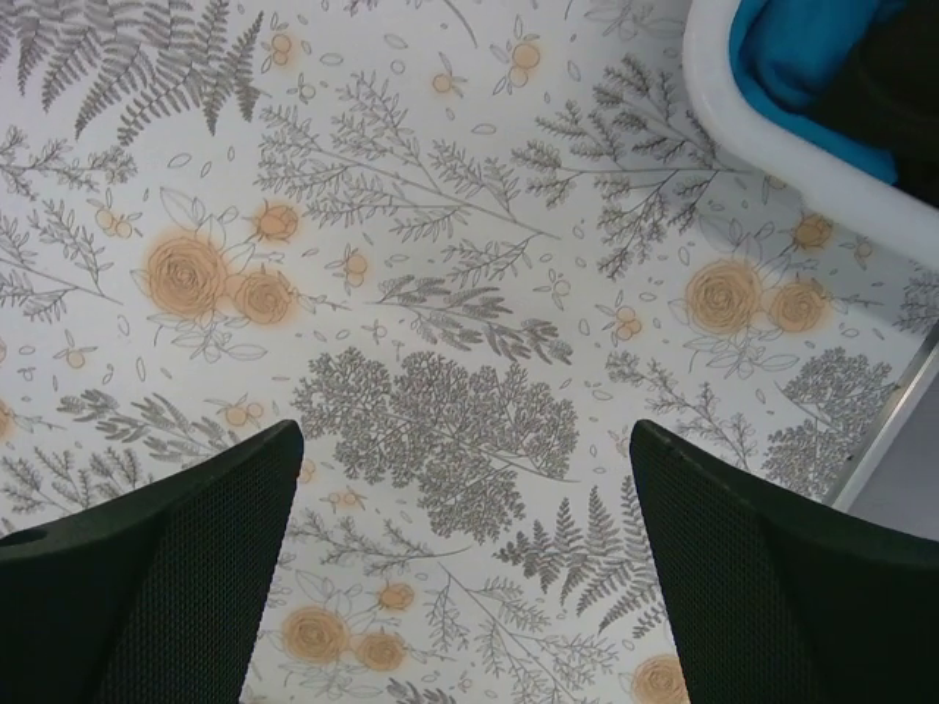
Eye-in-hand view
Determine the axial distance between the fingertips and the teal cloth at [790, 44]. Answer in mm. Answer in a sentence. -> The fingertips would draw level with the teal cloth at [790, 44] after a forward move of 133mm.
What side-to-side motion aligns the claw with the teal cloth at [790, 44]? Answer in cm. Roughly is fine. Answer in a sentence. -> In the left-right direction, the teal cloth at [790, 44] is displaced from the claw by 11cm right.
